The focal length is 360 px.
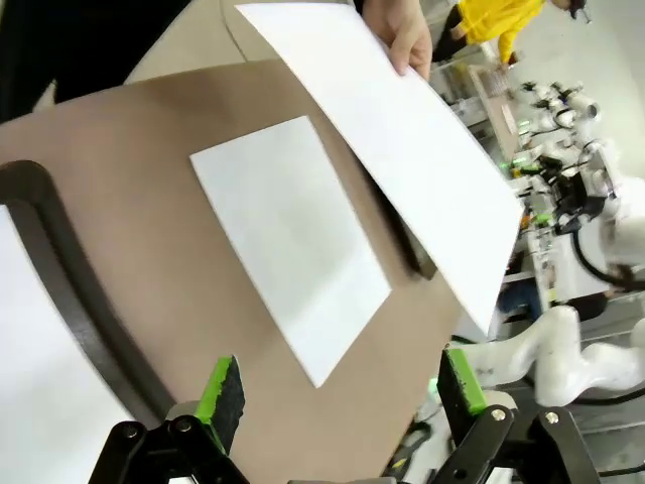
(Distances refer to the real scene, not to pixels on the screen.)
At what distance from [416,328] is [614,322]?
3968mm

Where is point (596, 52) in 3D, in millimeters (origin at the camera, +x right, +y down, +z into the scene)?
(3246, -2488, 3006)

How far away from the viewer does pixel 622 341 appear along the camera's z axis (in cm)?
285.7

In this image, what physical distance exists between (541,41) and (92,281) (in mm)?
5062

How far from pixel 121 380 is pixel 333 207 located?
13.88 inches

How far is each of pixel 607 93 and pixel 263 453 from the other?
500.1 centimetres

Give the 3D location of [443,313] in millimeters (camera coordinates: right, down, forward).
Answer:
(242, 113, 724)

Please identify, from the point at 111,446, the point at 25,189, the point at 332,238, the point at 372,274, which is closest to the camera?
the point at 111,446

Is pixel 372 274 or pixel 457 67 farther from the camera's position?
pixel 457 67

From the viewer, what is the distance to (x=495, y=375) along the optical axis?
2.681ft

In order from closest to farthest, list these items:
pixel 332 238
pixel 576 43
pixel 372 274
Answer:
1. pixel 332 238
2. pixel 372 274
3. pixel 576 43

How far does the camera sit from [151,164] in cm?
31.0

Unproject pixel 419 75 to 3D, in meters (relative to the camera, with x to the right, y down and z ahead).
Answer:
(0.102, -0.204, 0.361)

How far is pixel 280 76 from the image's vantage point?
47.8cm

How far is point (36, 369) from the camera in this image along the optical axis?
198 mm

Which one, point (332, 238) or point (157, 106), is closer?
point (157, 106)

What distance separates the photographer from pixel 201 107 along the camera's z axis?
36.6 cm

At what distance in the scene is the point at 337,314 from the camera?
0.47 m

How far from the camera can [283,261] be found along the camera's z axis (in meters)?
0.42

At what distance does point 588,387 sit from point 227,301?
33.94 inches

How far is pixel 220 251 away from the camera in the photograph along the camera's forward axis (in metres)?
0.35

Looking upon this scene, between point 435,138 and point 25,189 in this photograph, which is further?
point 435,138

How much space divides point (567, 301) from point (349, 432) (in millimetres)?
2308
